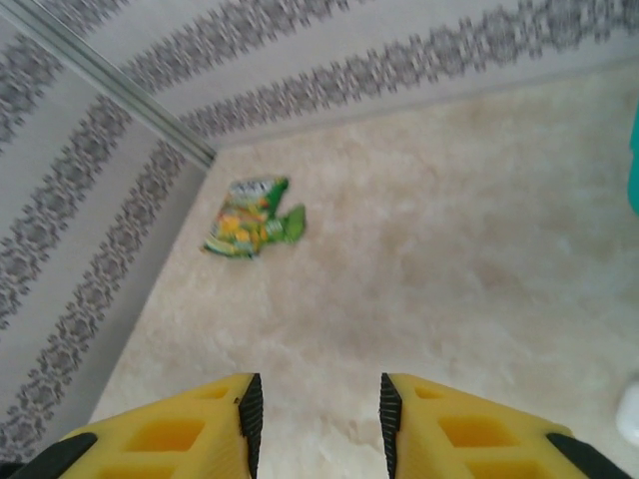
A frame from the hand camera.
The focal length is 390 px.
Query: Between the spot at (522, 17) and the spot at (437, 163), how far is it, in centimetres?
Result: 17.2
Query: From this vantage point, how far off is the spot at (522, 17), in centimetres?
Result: 40.1
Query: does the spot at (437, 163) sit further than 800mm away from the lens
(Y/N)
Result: N
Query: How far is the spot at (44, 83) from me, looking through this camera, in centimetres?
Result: 64.9
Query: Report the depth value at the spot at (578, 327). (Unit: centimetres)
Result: 32.3
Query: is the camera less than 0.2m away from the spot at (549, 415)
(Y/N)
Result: N
